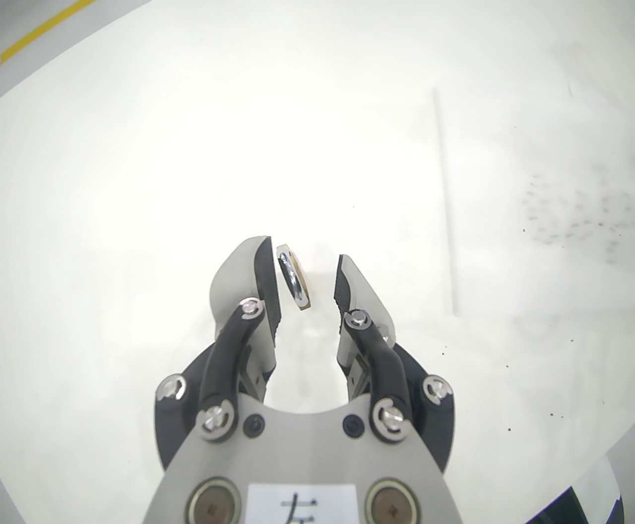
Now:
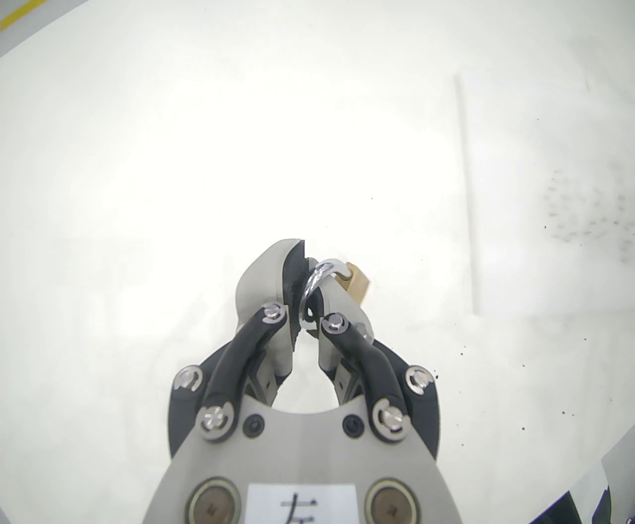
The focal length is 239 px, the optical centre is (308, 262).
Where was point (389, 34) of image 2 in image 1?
[369, 53]
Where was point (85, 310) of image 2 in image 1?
[89, 311]
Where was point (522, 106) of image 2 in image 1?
[500, 114]
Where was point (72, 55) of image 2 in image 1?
[80, 79]
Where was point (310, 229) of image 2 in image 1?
[294, 231]
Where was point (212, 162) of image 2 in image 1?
[206, 175]
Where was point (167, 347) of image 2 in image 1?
[163, 345]
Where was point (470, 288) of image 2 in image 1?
[449, 289]
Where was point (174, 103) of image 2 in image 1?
[172, 122]
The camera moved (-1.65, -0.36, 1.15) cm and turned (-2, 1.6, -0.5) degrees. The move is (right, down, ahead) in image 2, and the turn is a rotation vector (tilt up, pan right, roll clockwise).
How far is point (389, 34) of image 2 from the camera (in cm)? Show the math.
Same point in image 1: (369, 53)
Lens distortion: too large to triangulate
Depth ≈ 18.3 cm
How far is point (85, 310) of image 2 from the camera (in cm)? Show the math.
Same point in image 1: (89, 311)
Lens distortion: too large to triangulate
Depth ≈ 16.3 cm
